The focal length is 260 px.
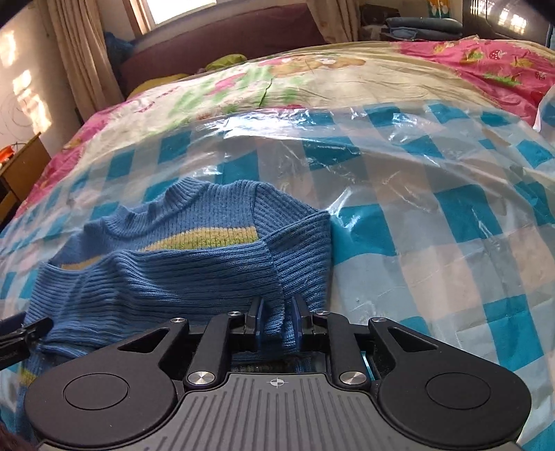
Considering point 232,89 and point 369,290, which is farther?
point 232,89

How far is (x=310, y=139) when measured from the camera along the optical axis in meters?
0.266

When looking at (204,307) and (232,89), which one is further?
(232,89)

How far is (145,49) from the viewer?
57.56 inches

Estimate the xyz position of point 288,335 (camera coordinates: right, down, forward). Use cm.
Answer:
(0.5, 4.8, 12.4)

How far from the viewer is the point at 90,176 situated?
0.378m

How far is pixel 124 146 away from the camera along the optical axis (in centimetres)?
39.2

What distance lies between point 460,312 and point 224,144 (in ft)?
1.047

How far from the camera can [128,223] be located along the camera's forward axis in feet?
0.870

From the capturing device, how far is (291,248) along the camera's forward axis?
0.185 metres

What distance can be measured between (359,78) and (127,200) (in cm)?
51.2

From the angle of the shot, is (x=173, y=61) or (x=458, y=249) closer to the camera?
(x=458, y=249)

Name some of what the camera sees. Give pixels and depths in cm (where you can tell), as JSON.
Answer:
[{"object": "sweater", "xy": [155, 273], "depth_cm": 17.5}, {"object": "pink flowered quilt", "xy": [486, 58]}, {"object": "plastic sheet", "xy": [433, 225], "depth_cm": 18.6}]

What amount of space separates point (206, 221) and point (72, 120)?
245.6 centimetres

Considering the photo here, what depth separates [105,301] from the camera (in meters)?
0.174

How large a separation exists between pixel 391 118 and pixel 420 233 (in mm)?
219

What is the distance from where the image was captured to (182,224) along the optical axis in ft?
0.767

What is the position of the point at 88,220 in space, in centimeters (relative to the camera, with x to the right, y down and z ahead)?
(-28.9, -3.0, 31.4)
